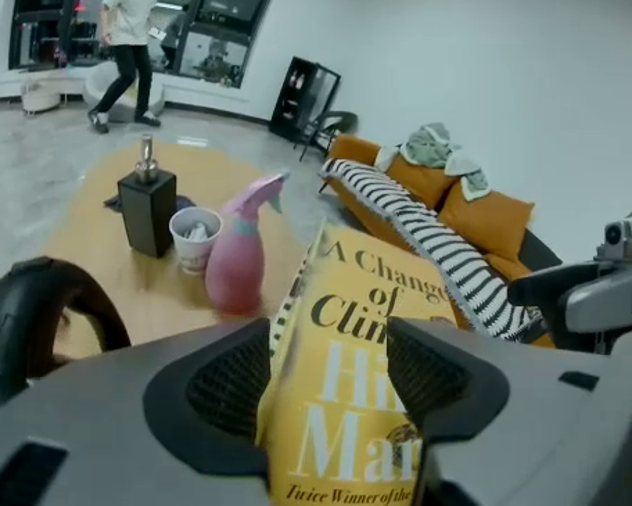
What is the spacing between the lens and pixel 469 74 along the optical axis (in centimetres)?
95.2

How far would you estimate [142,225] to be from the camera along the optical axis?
0.242 m

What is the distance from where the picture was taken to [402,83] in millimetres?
1428

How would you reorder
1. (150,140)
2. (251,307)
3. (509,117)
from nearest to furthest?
1. (150,140)
2. (251,307)
3. (509,117)

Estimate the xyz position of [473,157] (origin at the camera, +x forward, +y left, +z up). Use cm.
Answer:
(111.9, -109.5, 62.6)

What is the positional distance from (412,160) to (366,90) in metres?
1.232

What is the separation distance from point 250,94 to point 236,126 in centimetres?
55.6

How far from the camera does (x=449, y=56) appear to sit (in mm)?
1011

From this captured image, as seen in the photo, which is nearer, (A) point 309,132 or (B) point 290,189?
(B) point 290,189

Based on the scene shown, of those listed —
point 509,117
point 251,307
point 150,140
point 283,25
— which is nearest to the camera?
point 150,140

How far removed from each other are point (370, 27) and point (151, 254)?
3.019m

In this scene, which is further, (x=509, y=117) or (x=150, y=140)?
(x=509, y=117)

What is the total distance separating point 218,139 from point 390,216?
5.889 ft

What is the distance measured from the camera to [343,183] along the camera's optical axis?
130.4 centimetres

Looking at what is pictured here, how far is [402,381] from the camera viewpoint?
0.107 m

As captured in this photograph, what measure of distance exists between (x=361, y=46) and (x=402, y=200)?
7.257 ft

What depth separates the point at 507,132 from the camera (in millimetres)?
883

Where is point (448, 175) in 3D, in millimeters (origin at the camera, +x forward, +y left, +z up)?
(1093, -827, 460)

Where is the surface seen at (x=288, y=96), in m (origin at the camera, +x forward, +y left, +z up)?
(2.215, 0.379, 1.996)

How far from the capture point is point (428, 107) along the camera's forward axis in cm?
129.3

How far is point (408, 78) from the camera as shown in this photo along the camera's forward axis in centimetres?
137.1

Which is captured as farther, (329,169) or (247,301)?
(329,169)

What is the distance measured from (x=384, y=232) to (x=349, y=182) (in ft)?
1.343
